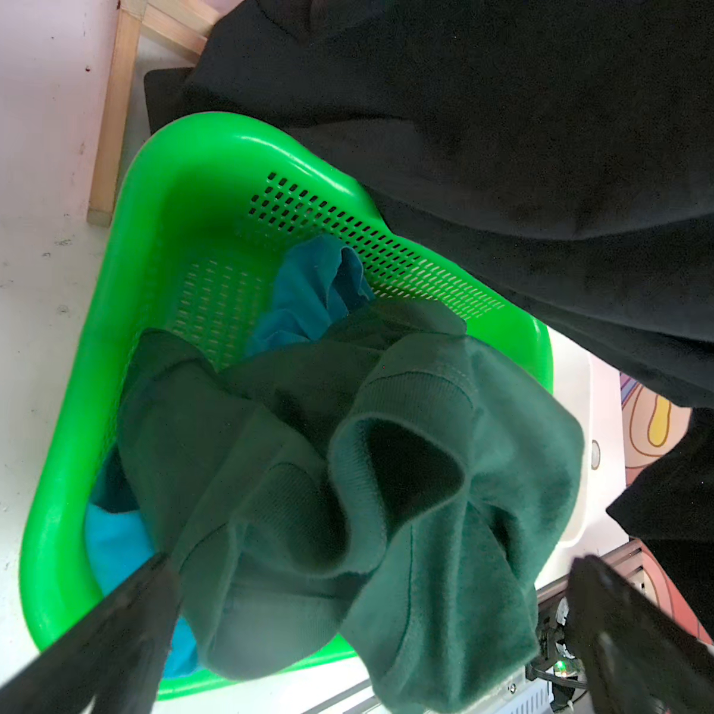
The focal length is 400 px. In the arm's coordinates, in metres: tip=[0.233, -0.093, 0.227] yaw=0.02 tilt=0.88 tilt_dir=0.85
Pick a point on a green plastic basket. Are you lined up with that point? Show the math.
Green plastic basket: pixel (225, 191)
Where the gripper would land if lowered vertically: (158, 472)
Gap right in the picture ≈ 0.012 m
Gap up in the picture ≈ 0.160 m
Picture right, in the arm's axes = (cos(yaw), sin(yaw)) = (cos(0.02), sin(0.02)) = (1.000, 0.020)
Picture up, in the arm's axes = (-sin(yaw), cos(yaw)) = (-0.020, 1.000)
Move = gap right × picture right + gap up × picture up = 0.012 × (1.000, 0.020) + 0.160 × (-0.020, 1.000) = (0.009, 0.160) m
Goal = tip + move = (0.233, -0.093) + (0.009, 0.160) = (0.242, 0.067) m
Distance to move = √(0.009² + 0.160²) = 0.160 m
Lined up (within 0.02 m)? 0.160 ≥ 0.02, so no
